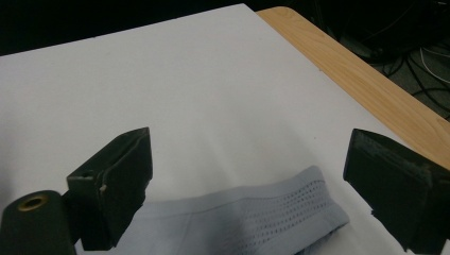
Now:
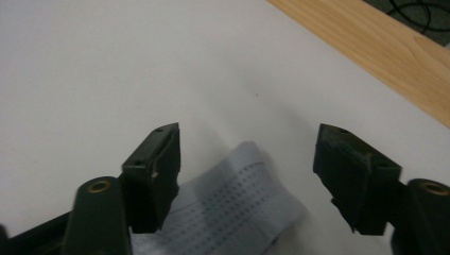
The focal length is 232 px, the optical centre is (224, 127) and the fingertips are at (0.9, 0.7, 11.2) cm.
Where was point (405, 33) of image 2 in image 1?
[430, 115]
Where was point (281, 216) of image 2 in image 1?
[322, 225]
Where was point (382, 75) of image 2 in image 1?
[409, 143]
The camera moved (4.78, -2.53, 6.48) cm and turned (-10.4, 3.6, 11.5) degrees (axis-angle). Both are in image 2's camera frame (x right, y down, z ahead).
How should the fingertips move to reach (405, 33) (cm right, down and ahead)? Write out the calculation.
In image 1: (430, 115)
Lens distortion: small
Corrected for the turn = (430, 115) rotated by (10.4, -3.6, -11.5) degrees = (403, 34)
Disparity in x = 403 - 405 = -2 px, too small to triangulate
Estimated depth ≈ 22.0 cm
Right of the camera ≈ 17.4 cm
Down from the camera ≈ -9.0 cm
From the fingertips = (right, down, depth) - fingertips = (17.4, -9.0, 22.0) - (0.9, 0.7, 11.2) = (16.5, -9.7, 10.8) cm
Between the fingers? no
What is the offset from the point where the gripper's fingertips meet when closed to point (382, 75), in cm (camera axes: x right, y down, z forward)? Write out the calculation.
In image 1: (409, 143)
Lens distortion: small
Corrected for the turn = (409, 143) rotated by (10.4, -3.6, -11.5) degrees = (385, 66)
Disparity in y = 66 - 75 = -9 px, too small to triangulate
Estimated depth ≈ 19.8 cm
Right of the camera ≈ 13.7 cm
Down from the camera ≈ -4.4 cm
From the fingertips = (right, down, depth) - fingertips = (13.7, -4.4, 19.8) - (0.9, 0.7, 11.2) = (12.8, -5.1, 8.6) cm
Between the fingers? no
